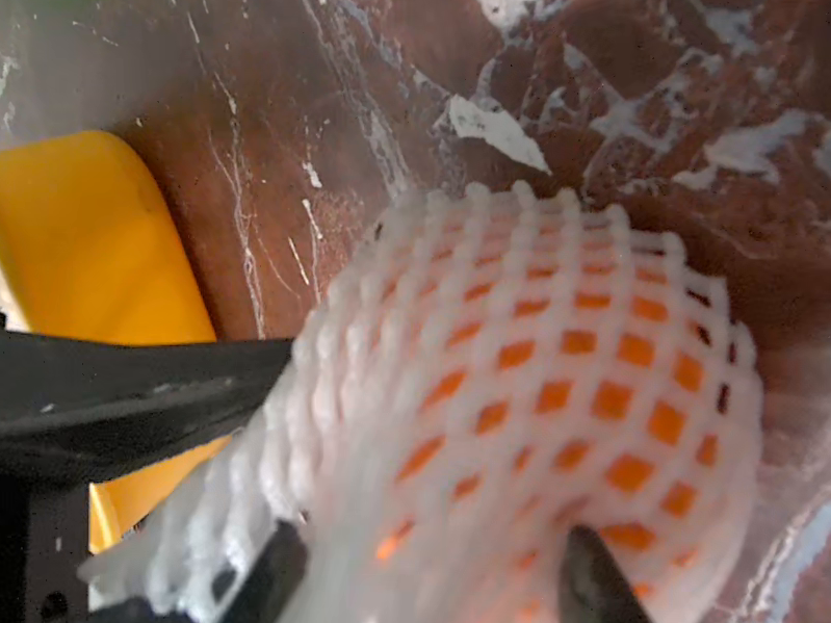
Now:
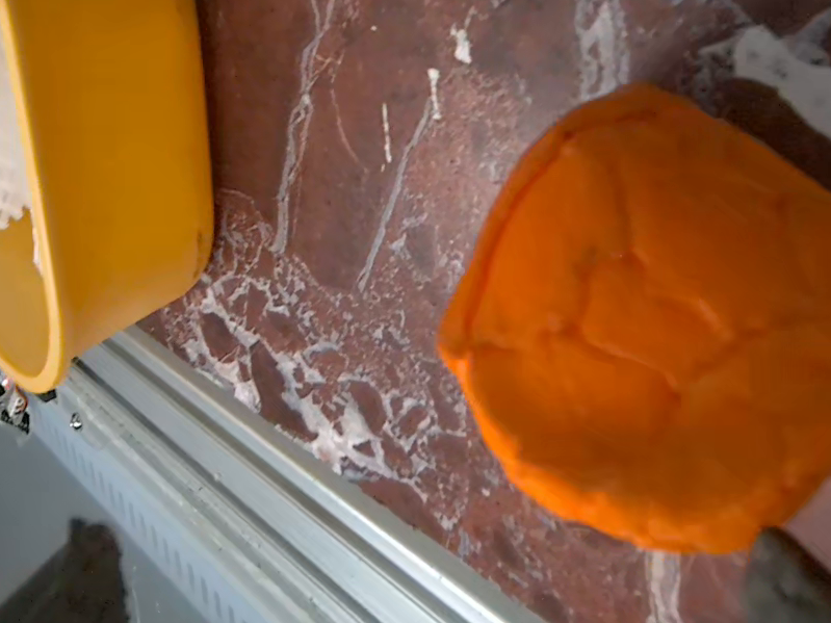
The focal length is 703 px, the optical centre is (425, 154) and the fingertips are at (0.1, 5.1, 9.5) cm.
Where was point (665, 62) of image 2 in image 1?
[418, 144]
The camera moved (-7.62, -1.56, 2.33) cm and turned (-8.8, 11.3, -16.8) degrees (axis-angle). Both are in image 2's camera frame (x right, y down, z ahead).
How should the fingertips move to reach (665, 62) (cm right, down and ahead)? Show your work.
Match in image 1: (418, 144)
Lens distortion: small
Without the rotation = (418, 144) rotated by (8.8, -11.3, 16.8) degrees = (297, 12)
Shift in x = 297 - 665 = -368 px
Pixels from centre = 297 - 425 = -128 px
Depth = (focal length · move right - pixels from centre · move ahead) / shift = (703 · (-7.62) - (-128) · 2.33) / (-368) = (-5356.86 - (-298.24)) / (-368) = -5058.62 / (-368) = 13.7 cm
Right of the camera = (x - centre x) · depth / focal length = (665 - 425) · 13.7 / 703 = 4.7 cm
Down from the camera = (y - centre y) · depth / focal length = (62 - 154) · 13.7 / 703 = -1.8 cm
Offset = (right, down, depth) - fingertips = (4.7, -1.8, 13.7) - (0.1, 5.1, 9.5) = (4.6, -6.9, 4.2) cm
Between the fingers? no
